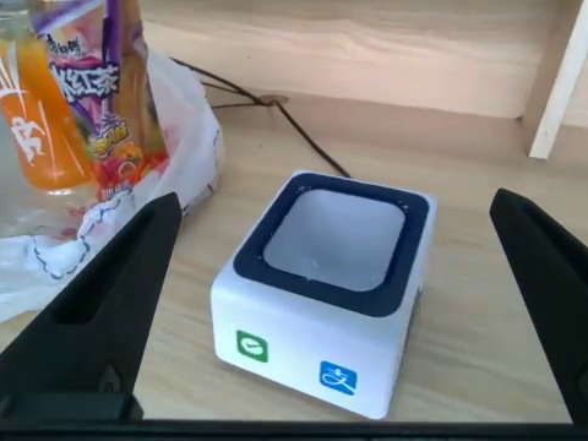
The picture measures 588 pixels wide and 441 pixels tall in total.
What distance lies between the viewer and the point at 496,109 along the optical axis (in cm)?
49.9

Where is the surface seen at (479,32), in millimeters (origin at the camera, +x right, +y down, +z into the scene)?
(218, -221, 459)

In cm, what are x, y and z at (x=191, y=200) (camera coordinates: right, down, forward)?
(-8.4, -1.7, 33.2)

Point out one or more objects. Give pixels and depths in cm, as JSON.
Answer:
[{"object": "purple-labelled bottle", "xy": [104, 99], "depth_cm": 28.5}, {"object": "orange bottle", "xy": [25, 116], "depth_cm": 33.0}]

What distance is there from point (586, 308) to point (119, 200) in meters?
0.267

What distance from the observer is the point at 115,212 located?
272 millimetres

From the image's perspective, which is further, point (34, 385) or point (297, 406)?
point (297, 406)

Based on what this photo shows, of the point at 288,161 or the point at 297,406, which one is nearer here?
the point at 297,406

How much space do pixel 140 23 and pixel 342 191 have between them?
190 mm

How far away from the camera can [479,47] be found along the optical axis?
0.469 metres

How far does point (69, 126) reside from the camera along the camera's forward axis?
0.346 m

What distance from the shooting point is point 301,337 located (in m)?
0.192

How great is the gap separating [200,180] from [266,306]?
6.84 inches

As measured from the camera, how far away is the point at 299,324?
0.189 metres

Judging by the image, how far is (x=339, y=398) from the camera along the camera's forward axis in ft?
0.654

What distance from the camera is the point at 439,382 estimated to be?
0.715ft

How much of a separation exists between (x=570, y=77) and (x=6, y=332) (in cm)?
49.9

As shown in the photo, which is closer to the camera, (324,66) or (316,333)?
(316,333)
